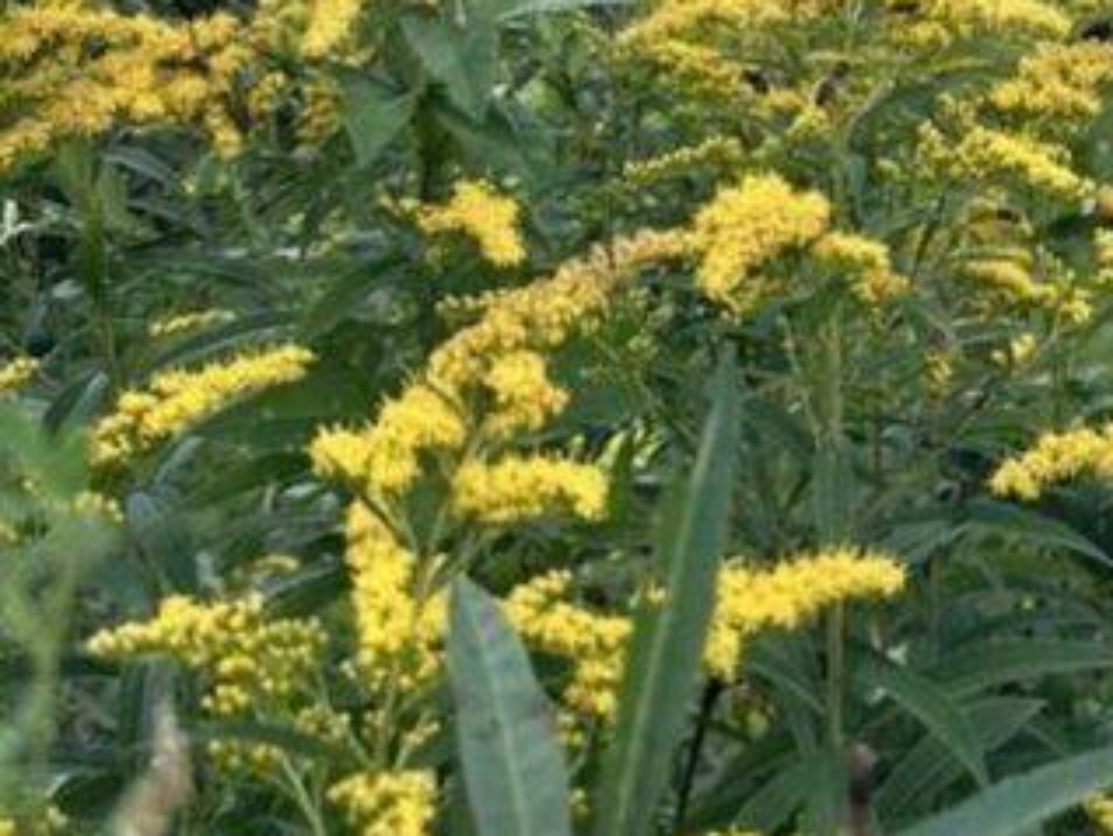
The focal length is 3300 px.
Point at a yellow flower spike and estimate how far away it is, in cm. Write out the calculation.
Pixel: (190, 400)
Edges: (92, 452), (306, 348)
Apparent span = sqrt((306 - 92)^2 + (452 - 348)^2) = 238 px
Physical span: about 6.4 cm
Depth = focal length * physical span / apparent span = 3300 * 6.4 / 238 = 88.7 cm
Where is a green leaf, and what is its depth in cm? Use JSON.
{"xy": [666, 641], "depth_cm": 80.5}
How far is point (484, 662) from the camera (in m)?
0.807
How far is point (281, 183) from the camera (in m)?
1.046
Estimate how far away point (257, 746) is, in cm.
83.6
